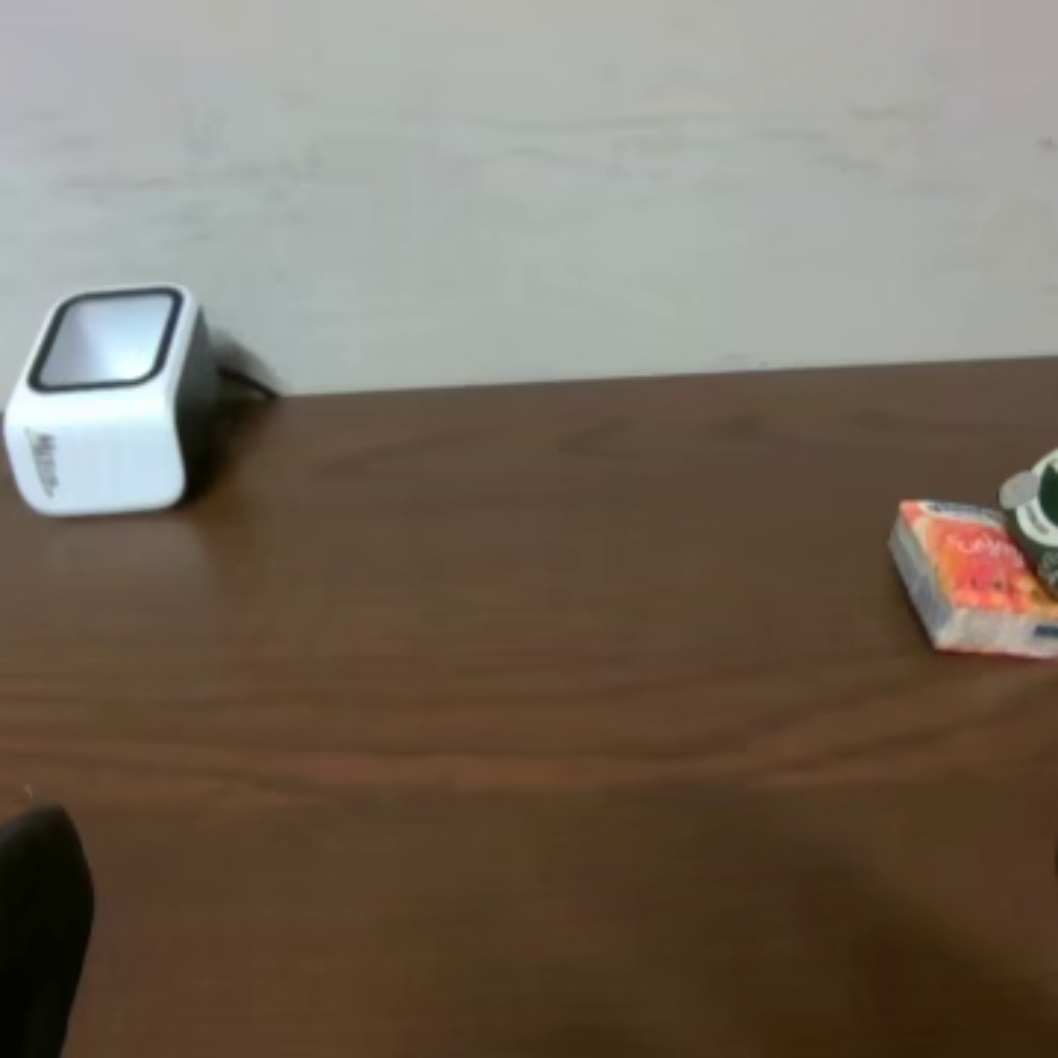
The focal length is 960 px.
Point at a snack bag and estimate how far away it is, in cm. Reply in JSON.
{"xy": [985, 603], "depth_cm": 35.2}
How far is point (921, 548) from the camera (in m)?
0.38
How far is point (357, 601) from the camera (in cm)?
42.1
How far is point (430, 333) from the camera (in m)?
0.59
